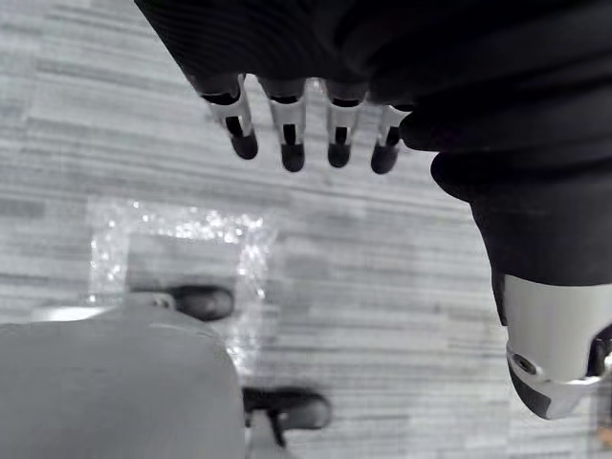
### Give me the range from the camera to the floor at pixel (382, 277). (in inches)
Estimated at 24.1in.

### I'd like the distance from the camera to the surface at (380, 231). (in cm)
About 61.5cm from the camera.

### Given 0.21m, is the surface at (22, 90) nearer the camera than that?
no

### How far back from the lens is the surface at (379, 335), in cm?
It's about 60.4cm away.

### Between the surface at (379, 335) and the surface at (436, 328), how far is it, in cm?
Best guess: 13.4cm.

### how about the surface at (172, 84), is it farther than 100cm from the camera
no

